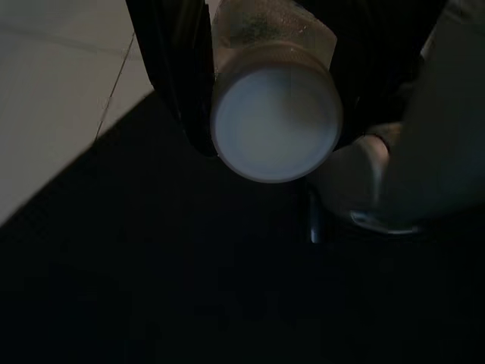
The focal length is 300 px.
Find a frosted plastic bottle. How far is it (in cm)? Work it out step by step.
Position in the image: (276, 120)
Endpoints: (214, 91), (336, 91)
Span in pixels = 336 - 214 = 122 px
Physical span ≈ 3.1 cm
Depth = focal length × physical span / span in pixels = 300 × 3.1 / 122 = 7.6 cm
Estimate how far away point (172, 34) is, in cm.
6.3
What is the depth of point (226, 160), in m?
0.09
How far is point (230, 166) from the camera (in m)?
0.09
